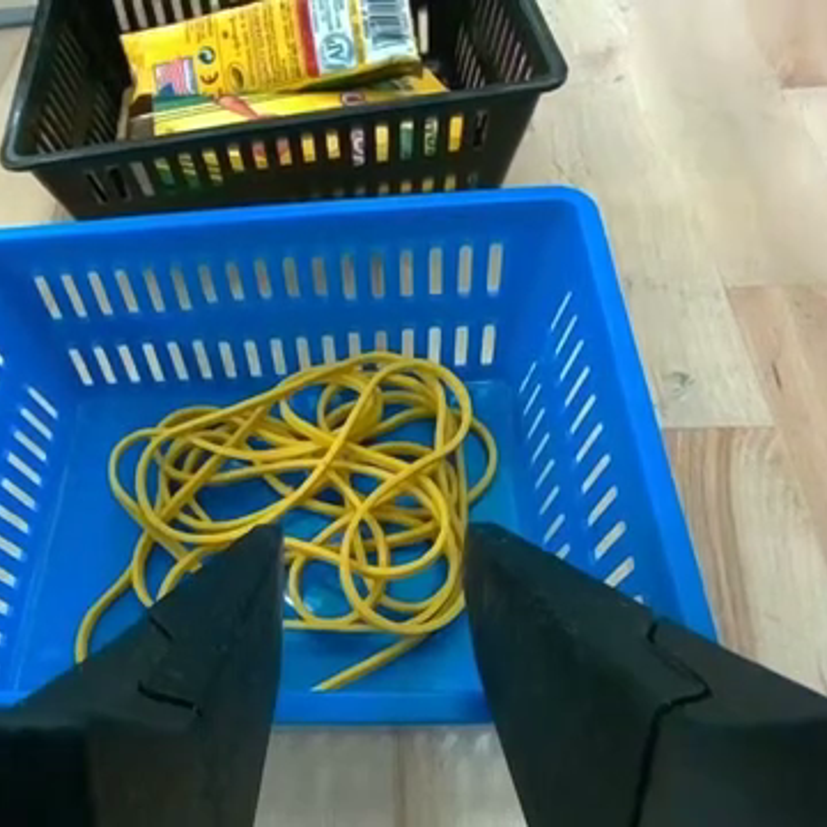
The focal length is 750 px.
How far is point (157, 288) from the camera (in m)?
0.186
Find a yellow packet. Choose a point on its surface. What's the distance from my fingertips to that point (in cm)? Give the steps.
Where the fingertips would meet: pixel (378, 551), depth ≈ 11.0 cm
Yellow packet: pixel (274, 44), depth ≈ 23.0 cm
Forward = object depth - fingertip depth = 23.0 - 11.0 = 12.0 cm
Right of the fingertips ≈ -2.1 cm
Down from the fingertips ≈ -13.6 cm
Total distance = √(forward² + right² + down²) = √(12.0² + (-2.1)² + (-13.6)²) = 18.3 cm
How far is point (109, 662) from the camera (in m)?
0.065
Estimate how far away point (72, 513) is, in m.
0.197
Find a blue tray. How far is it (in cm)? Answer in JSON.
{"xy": [102, 322], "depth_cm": 19.5}
